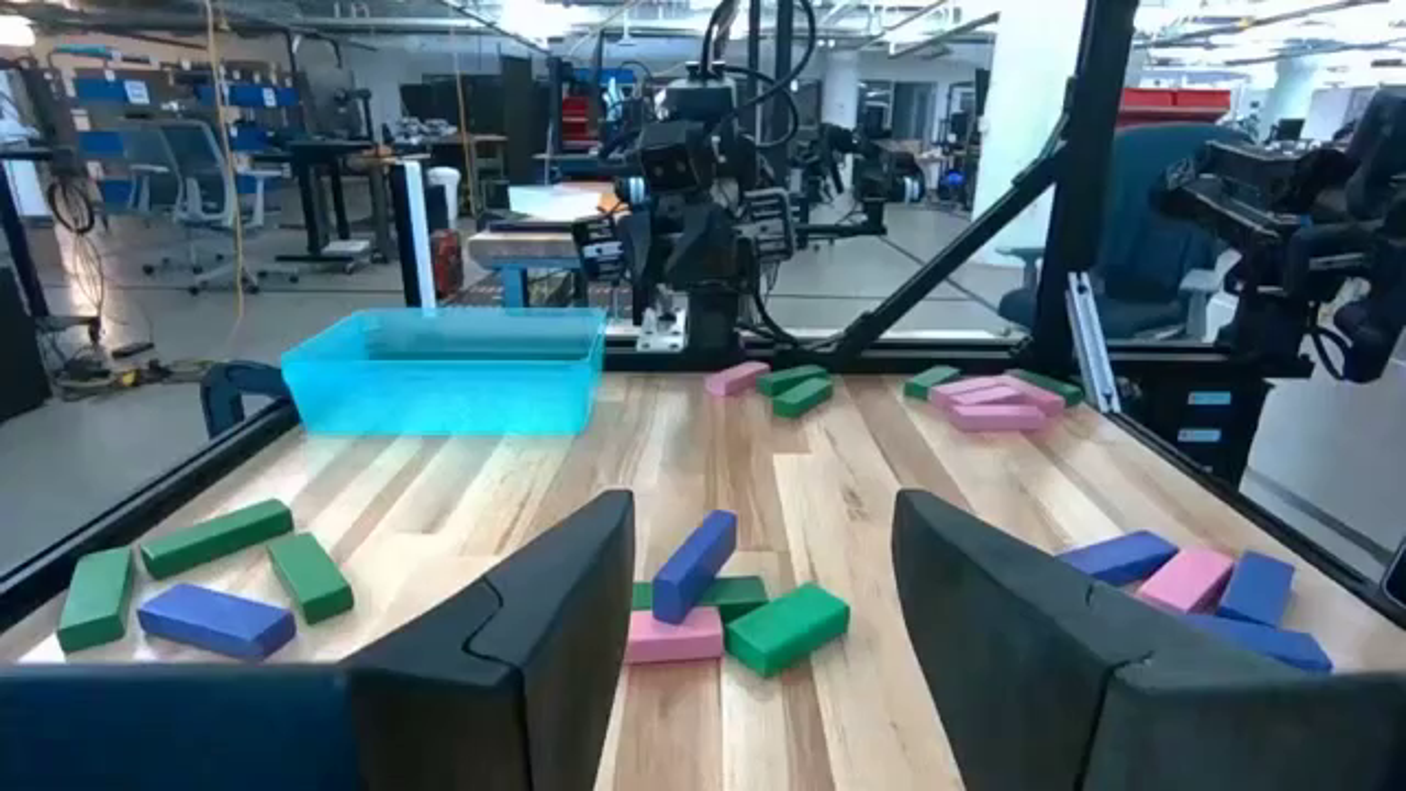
Question: In the real world, how wide is the purple block @ 198,616?
Answer: 2.9 centimeters

Question: What is the depth value of the pink block @ 1183,585?
Answer: 38.1 centimeters

Question: Tell me the distance from the viewpoint to the purple block @ 198,616.
Answer: 35.2 centimeters

